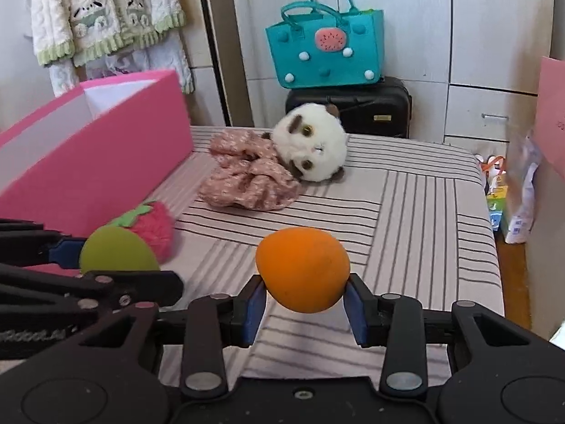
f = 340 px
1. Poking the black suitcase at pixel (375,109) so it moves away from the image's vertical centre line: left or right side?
left
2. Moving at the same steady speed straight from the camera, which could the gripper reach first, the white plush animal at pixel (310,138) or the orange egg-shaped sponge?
the orange egg-shaped sponge
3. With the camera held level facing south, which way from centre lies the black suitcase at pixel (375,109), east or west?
west
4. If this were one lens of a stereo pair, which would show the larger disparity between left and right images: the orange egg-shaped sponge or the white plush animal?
the orange egg-shaped sponge
